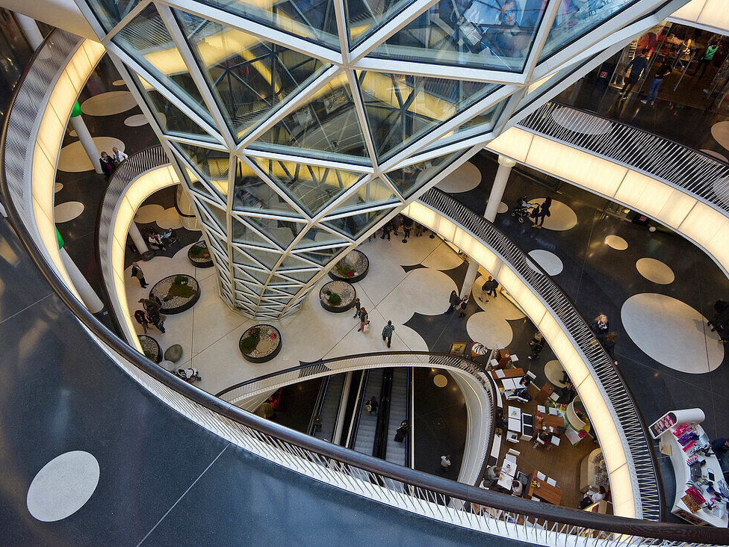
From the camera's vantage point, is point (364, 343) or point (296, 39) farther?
point (364, 343)

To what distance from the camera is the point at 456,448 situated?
69.3ft

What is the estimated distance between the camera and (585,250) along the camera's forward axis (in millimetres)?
19619

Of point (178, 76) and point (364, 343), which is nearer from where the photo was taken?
point (178, 76)

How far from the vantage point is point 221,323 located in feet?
67.1

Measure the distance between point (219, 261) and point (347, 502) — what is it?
1337cm

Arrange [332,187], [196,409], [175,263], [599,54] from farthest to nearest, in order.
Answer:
[175,263], [332,187], [599,54], [196,409]

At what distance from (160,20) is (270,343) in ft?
48.0

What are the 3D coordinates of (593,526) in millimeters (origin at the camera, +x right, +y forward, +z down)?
(2378, 4467, 2623)

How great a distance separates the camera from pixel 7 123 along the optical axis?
10239 mm

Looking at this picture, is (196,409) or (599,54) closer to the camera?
(196,409)

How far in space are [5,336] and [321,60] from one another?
692 centimetres

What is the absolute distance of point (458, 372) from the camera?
19.2m

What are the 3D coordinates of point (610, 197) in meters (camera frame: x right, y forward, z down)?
(8.66, 15.12, -2.67)

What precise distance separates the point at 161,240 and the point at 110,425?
18.0 meters

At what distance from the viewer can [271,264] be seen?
15.5 metres

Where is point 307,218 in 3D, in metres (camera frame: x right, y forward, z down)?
(-1.58, 12.15, -1.53)

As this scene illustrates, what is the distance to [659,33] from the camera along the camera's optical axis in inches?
740

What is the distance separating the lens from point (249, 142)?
879cm

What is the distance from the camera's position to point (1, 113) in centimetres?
1332

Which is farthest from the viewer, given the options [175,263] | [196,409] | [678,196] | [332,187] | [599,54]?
[175,263]

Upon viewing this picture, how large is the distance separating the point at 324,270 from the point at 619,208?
623 inches

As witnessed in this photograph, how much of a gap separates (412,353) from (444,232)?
19.2 ft
